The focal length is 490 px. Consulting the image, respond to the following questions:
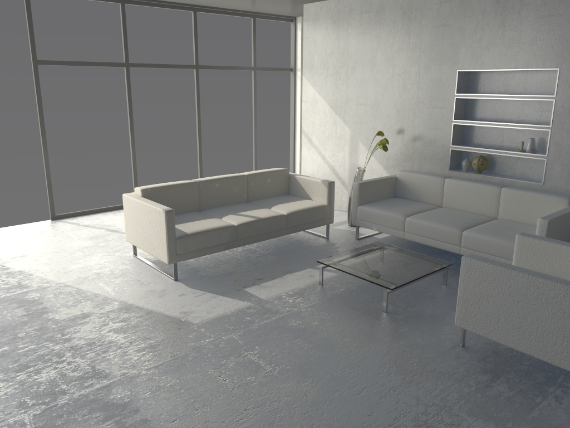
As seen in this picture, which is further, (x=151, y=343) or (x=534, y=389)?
(x=151, y=343)

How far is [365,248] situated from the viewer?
418 cm

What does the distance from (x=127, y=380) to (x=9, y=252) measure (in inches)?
105

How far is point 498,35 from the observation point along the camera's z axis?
4436 millimetres

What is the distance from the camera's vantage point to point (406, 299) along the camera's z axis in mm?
3649

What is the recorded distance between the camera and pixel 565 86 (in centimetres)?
409

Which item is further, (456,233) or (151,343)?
(456,233)

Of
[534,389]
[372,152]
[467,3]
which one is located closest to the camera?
[534,389]

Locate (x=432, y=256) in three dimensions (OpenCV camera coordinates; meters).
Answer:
(1.37, 0.39, 4.58)

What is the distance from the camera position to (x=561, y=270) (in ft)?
9.98

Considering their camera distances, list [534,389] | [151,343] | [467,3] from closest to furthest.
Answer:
[534,389] → [151,343] → [467,3]

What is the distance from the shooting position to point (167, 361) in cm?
282

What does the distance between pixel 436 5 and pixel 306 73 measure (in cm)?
195

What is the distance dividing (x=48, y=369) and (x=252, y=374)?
1.13 metres

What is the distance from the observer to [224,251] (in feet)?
15.4

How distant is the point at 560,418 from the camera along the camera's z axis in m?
2.35

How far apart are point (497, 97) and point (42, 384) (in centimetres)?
425

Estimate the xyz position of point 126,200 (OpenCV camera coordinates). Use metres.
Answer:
(-1.39, -0.11, 4.31)

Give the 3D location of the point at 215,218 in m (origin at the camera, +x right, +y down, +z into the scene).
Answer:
(-0.61, 0.04, 4.38)

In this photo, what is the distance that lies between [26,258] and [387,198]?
3.54m

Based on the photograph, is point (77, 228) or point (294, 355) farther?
point (77, 228)

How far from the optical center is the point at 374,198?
507cm

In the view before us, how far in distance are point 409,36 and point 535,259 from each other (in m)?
2.91
